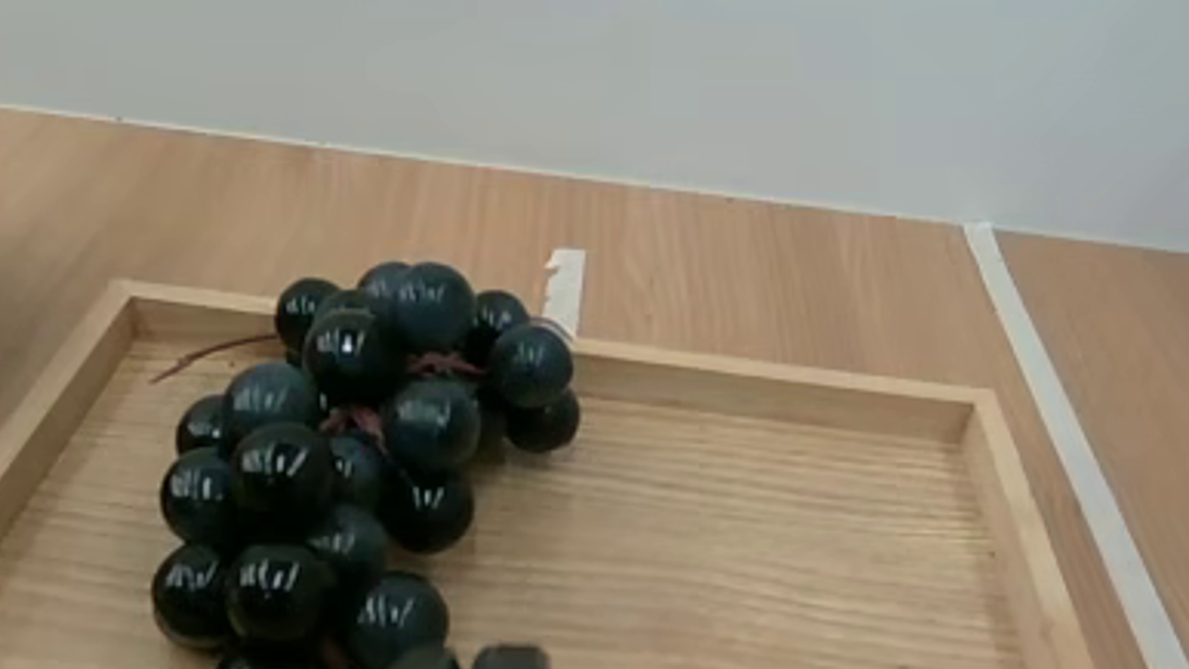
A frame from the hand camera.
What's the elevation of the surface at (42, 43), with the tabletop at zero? Around 2.9 cm
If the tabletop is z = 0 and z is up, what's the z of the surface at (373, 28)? Around 5.2 cm
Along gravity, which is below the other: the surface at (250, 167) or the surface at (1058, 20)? The surface at (250, 167)
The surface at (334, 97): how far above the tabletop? Around 2.1 cm
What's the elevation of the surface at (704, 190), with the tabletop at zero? Around 0.0 cm
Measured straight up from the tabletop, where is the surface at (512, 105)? Around 2.7 cm
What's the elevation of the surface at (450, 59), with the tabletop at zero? Around 4.3 cm
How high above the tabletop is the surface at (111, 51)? Around 3.0 cm
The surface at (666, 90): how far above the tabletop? Around 4.1 cm
